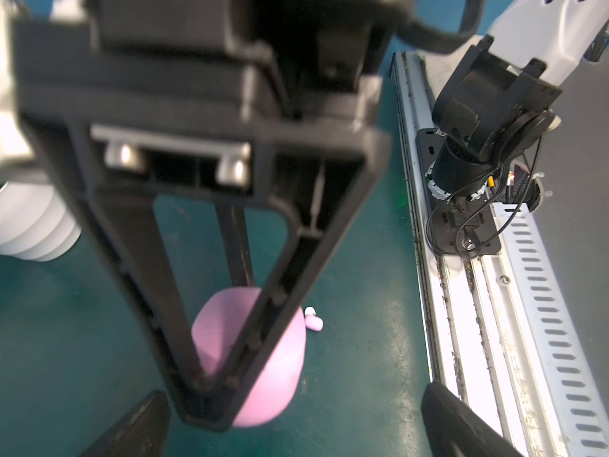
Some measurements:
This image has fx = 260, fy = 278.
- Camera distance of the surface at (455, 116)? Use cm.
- 26.7 cm
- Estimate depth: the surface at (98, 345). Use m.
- 0.290 m
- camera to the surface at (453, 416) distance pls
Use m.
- 0.074 m
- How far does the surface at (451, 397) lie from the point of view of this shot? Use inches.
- 3.2 in
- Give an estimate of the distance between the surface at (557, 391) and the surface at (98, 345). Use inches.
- 19.5 in
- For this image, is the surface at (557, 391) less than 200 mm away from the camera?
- no
